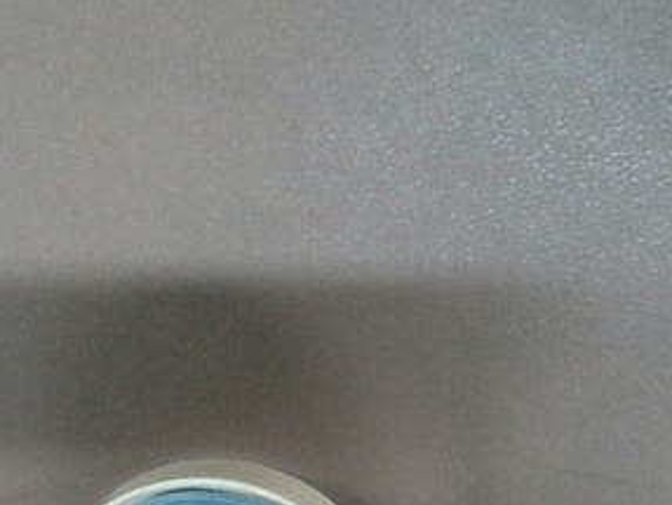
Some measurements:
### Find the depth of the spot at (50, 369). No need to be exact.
approximately 164 mm

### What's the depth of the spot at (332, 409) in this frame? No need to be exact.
approximately 162 mm

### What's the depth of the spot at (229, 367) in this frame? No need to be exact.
approximately 163 mm

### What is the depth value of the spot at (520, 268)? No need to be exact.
approximately 159 mm

